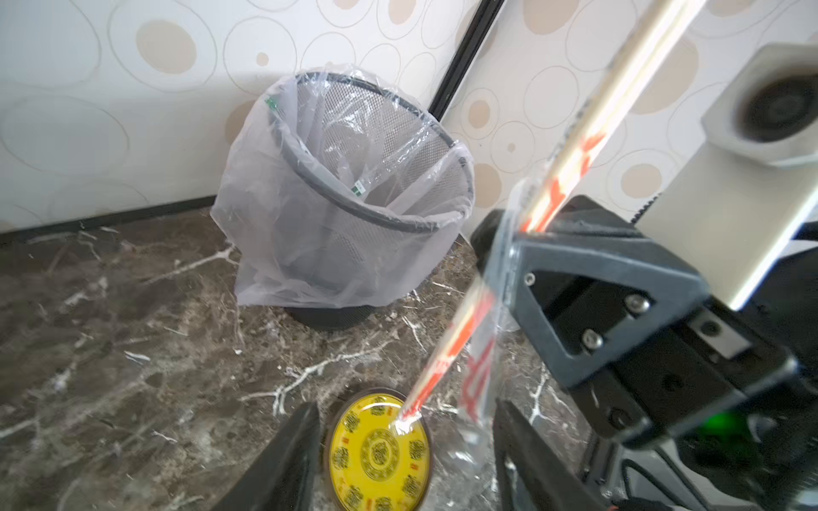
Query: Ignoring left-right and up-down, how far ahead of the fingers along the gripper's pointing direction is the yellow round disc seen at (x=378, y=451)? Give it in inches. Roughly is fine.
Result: Something like 7 inches.
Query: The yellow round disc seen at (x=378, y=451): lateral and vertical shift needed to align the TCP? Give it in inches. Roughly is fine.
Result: Adjust 1 inch left and 12 inches down.
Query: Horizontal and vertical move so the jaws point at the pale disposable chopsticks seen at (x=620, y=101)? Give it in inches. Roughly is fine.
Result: Needs 2 inches right and 3 inches up to point at the pale disposable chopsticks seen at (x=620, y=101).
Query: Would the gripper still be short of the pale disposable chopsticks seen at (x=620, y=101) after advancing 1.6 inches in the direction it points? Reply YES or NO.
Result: NO
